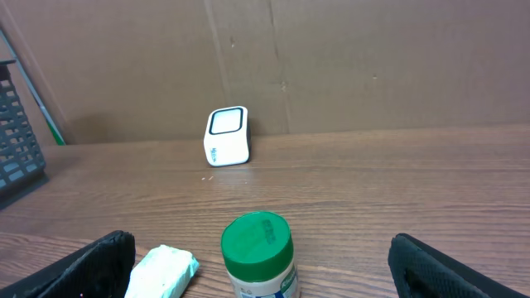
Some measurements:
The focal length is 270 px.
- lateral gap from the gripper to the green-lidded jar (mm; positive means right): -6
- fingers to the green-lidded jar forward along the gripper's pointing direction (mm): 113
